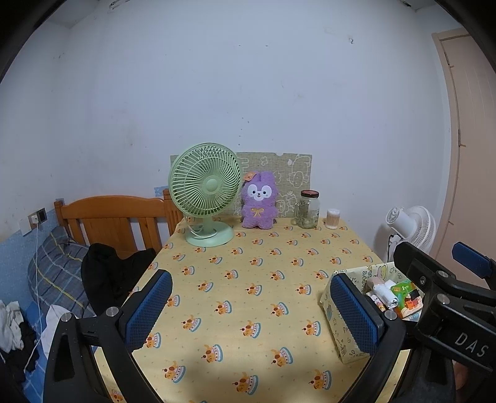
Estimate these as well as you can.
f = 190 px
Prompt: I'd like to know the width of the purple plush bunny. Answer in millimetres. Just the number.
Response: 120

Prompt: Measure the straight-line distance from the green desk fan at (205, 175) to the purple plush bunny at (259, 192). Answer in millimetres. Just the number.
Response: 272

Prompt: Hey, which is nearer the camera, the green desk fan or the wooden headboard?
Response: green desk fan

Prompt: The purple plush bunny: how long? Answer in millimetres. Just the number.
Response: 214

